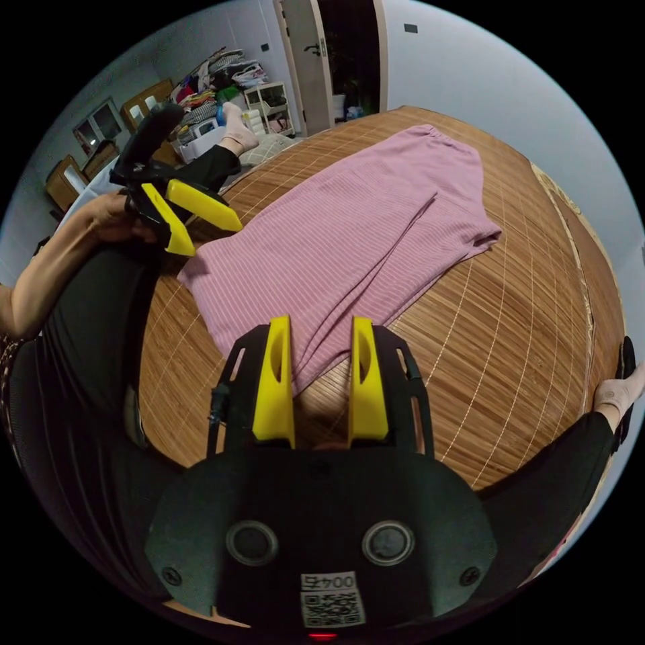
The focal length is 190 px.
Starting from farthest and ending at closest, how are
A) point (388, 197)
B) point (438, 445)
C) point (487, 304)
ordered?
point (388, 197)
point (487, 304)
point (438, 445)

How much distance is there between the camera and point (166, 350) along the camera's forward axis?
0.715 feet

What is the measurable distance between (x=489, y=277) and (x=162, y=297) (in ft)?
1.686

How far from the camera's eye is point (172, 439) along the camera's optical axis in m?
0.183

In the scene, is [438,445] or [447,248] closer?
[438,445]

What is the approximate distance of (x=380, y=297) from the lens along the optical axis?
0.609 ft

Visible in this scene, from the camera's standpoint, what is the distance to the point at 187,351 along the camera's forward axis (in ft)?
0.697

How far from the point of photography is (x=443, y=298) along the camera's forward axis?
20.1cm

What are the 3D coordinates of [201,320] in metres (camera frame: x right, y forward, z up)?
(-0.164, 0.222, 0.009)

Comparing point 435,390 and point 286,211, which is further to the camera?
point 286,211

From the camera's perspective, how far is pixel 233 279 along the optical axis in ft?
0.710

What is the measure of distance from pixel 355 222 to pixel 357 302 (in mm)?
117

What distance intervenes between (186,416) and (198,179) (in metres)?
0.558

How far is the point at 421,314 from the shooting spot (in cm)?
19.8

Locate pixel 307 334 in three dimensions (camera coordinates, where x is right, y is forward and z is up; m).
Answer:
(-0.016, 0.180, -0.007)

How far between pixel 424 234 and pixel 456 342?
0.143 meters

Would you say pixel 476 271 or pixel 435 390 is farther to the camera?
pixel 476 271

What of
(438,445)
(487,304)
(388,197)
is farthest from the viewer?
(388,197)

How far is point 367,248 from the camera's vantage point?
0.676 ft

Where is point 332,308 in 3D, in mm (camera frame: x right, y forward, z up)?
(8, 186, 19)

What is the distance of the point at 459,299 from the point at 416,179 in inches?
9.47

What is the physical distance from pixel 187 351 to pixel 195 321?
1.65 inches

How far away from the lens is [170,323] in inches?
9.01
